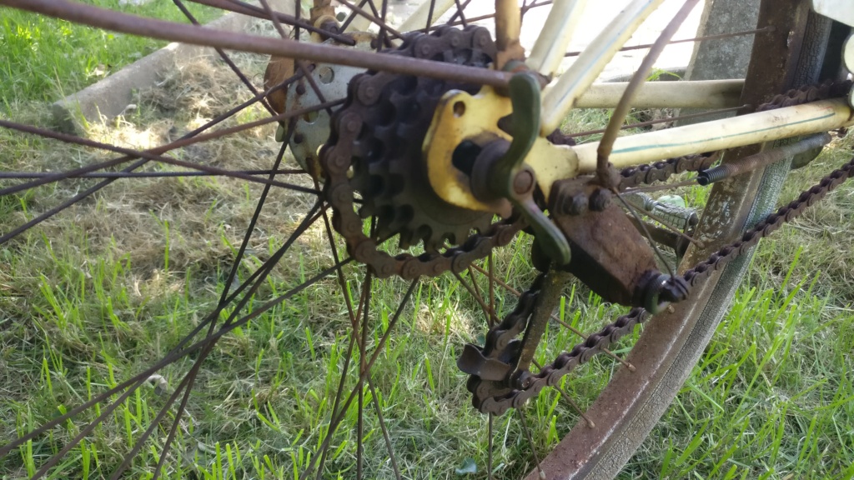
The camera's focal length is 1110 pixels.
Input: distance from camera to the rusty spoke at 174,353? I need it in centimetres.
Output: 47.2 cm
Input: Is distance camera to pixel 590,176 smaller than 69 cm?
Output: Yes
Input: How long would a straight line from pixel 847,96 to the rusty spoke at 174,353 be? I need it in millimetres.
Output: 328 mm
